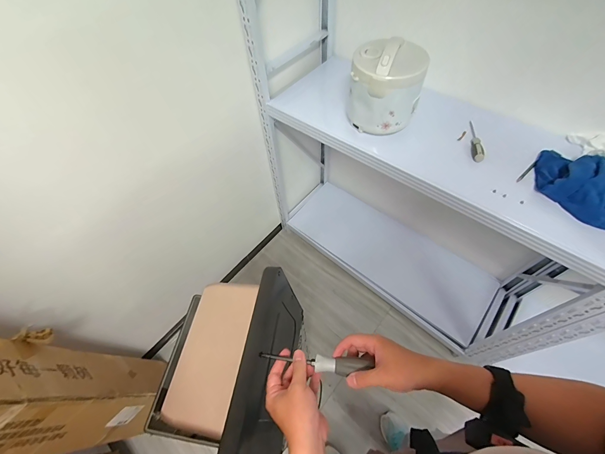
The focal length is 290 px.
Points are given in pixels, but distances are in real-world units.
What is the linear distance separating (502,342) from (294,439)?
1054mm

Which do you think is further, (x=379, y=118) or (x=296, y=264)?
(x=296, y=264)

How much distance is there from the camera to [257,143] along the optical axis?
147.3cm

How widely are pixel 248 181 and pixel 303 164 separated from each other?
0.335 metres

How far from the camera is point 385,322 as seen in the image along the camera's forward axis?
1523 mm

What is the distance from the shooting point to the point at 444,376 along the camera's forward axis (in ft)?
1.317

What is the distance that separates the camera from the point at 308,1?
1.098 meters

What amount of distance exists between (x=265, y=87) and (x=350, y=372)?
96.6 centimetres

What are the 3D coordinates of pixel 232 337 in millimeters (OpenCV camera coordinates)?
(-131, 205, 534)

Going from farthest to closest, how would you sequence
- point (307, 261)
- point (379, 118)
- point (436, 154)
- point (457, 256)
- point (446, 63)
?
point (307, 261) → point (457, 256) → point (436, 154) → point (446, 63) → point (379, 118)

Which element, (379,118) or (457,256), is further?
(457,256)

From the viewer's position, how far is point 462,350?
133.5 centimetres

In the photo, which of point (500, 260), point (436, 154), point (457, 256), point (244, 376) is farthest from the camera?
point (457, 256)

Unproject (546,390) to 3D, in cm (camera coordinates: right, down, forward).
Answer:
(31.1, 20.8, 36.5)

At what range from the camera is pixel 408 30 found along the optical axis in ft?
3.339

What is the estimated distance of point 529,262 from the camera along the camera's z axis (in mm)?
1265

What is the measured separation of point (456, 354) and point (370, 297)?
47.2 cm

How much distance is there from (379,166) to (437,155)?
0.407 metres

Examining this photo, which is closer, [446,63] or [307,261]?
[446,63]

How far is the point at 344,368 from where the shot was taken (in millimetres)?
448

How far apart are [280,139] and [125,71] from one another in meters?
0.666

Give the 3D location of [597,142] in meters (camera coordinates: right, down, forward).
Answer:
(0.824, -0.234, 0.797)

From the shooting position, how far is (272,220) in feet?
5.800
